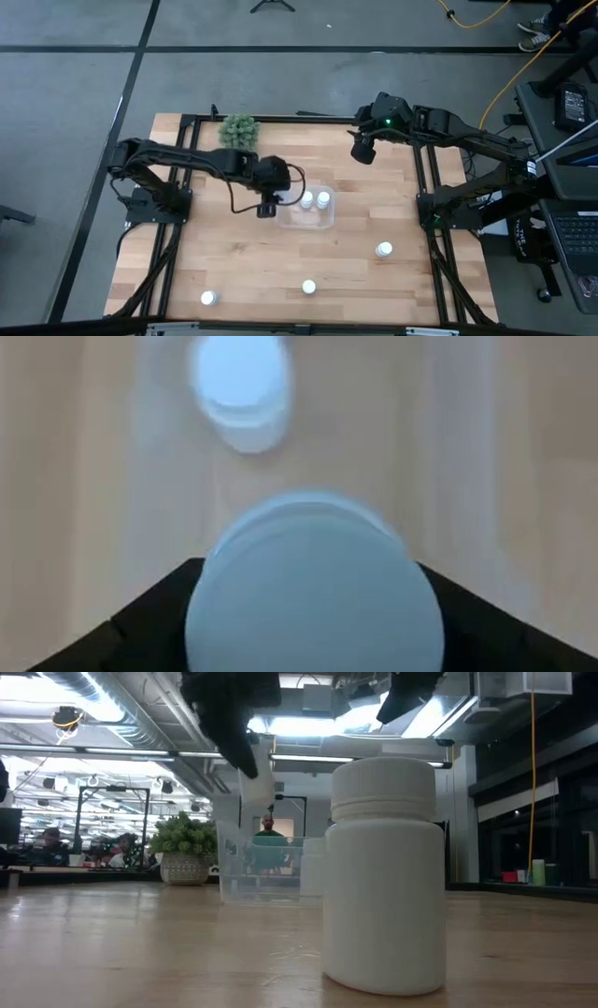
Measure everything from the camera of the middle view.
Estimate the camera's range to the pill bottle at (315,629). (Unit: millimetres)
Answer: 70 millimetres
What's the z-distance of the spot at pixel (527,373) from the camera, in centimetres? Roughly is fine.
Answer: 27 centimetres
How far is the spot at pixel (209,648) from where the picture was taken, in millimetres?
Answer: 69 millimetres
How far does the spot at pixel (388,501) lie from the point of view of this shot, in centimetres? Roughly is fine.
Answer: 26 centimetres
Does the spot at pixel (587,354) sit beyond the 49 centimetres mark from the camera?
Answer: no
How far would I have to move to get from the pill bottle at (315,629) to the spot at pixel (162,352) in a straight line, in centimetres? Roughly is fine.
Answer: 23 centimetres
